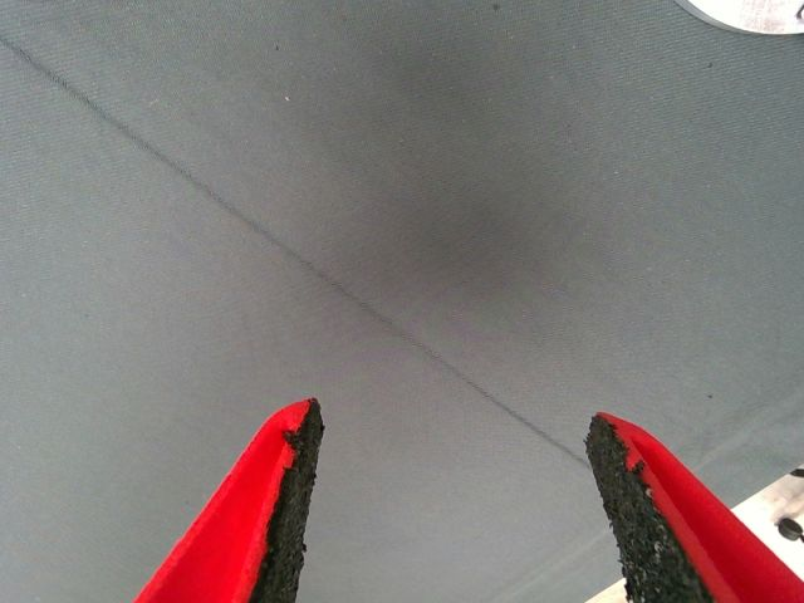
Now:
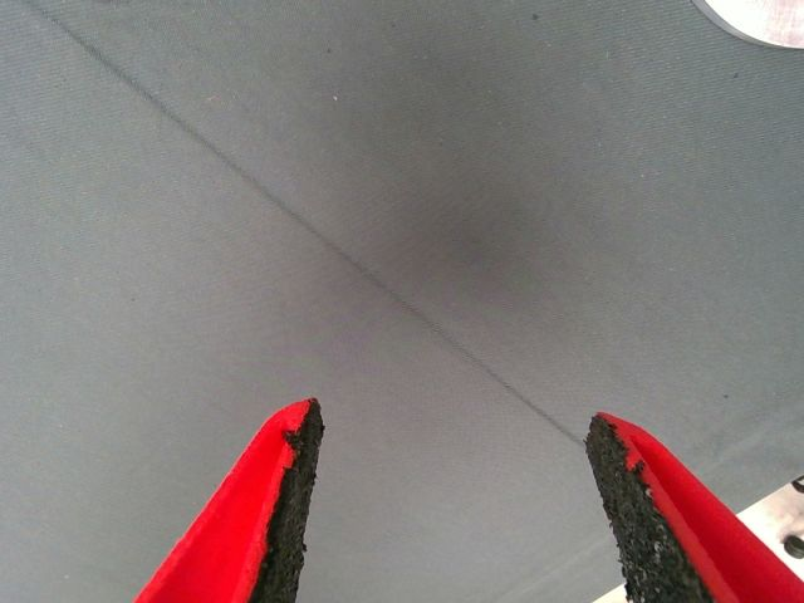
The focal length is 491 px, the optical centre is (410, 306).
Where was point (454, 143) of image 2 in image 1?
[415, 143]
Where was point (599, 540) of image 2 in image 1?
[587, 544]
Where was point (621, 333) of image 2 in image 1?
[599, 335]
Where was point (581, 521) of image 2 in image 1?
[565, 526]
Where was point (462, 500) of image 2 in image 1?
[443, 509]
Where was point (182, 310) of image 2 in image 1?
[139, 325]
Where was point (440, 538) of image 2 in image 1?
[422, 547]
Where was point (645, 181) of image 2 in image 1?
[619, 178]
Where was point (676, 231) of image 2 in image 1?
[653, 229]
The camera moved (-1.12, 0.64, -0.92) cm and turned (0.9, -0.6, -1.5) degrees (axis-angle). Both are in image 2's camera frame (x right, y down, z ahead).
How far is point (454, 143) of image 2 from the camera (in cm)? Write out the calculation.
Match in image 1: (415, 143)
Lens distortion: small
Corrected for the turn = (415, 143) rotated by (-0.9, 0.6, 1.5) degrees = (424, 152)
Shift in x = 424 - 454 = -30 px
Pixels from centre = 424 - 410 = 14 px
Depth = (focal length * move right - pixels from centre * move ahead) / shift = (491 * (-1.12) - 14 * (-0.92)) / (-30) = (-549.92 - (-12.88)) / (-30) = -537.04 / (-30) = 17.9 cm
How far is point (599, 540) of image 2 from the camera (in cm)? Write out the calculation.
Match in image 1: (587, 544)
Lens distortion: small
Corrected for the turn = (587, 544) rotated by (-0.9, 0.6, 1.5) degrees = (588, 559)
Shift in y = 559 - 540 = 19 px
Pixels from centre = 559 - 306 = 253 px
Depth = (focal length * move down - pixels from centre * move ahead) / shift = (491 * 0.64 - 253 * (-0.92)) / 19 = (314.24 - (-232.76)) / 19 = 547 / 19 = 28.8 cm
